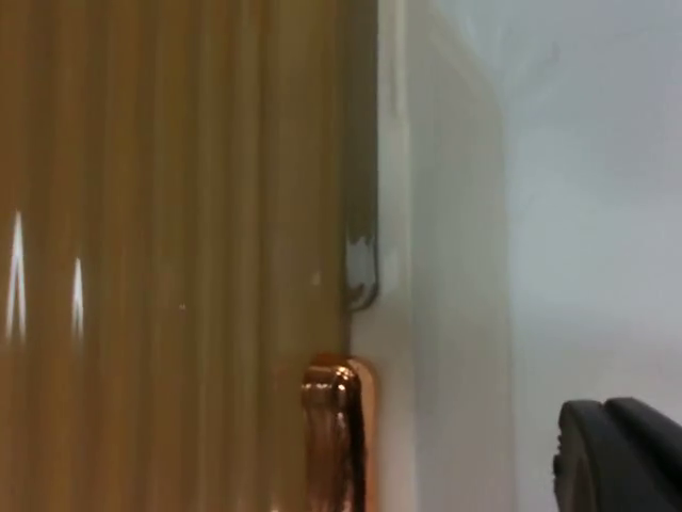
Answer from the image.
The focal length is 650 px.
Question: What's the z-distance of pixel (572,242) from the camera, in cm?
Answer: Approx. 24.3 centimetres.

Question: What's the z-distance of pixel (639,297) from the camera, in cm?
Answer: Approx. 23.0 centimetres.

Question: What's the z-distance of pixel (601,56) from the camera, in cm?
Answer: Approx. 24.2 centimetres.

Question: What's the z-distance of pixel (633,374) from the camera, in cm?
Answer: Approx. 23.3 centimetres.

